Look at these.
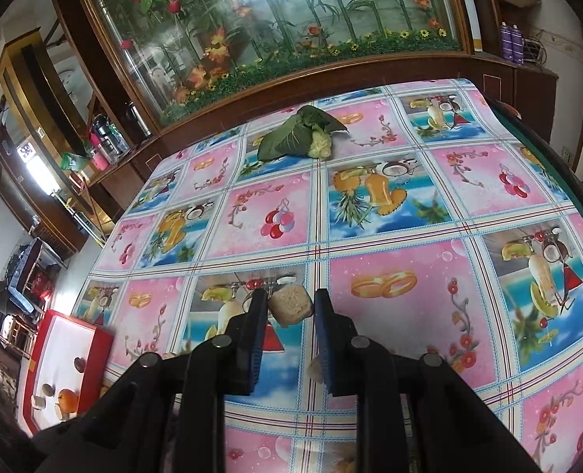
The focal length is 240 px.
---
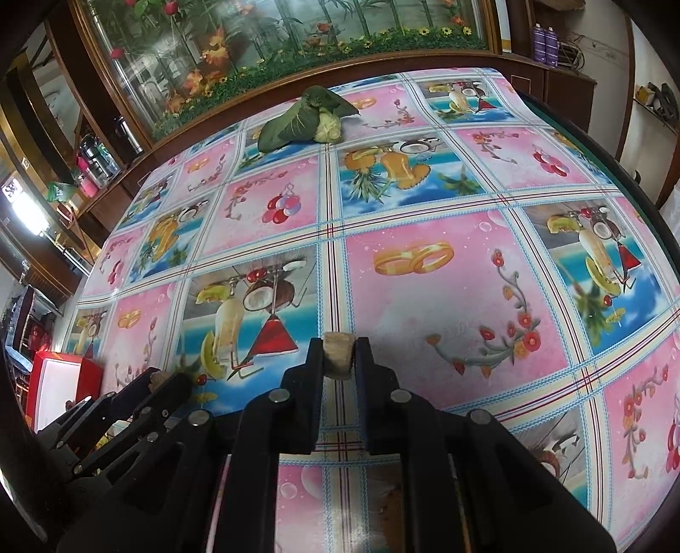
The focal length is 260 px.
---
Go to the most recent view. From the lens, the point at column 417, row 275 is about 15.9 centimeters away.
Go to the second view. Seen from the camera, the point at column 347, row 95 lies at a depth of 33.6 centimeters.
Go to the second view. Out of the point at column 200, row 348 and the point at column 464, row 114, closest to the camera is the point at column 200, row 348.
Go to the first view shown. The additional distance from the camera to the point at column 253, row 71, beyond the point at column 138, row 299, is 73.4 centimeters.
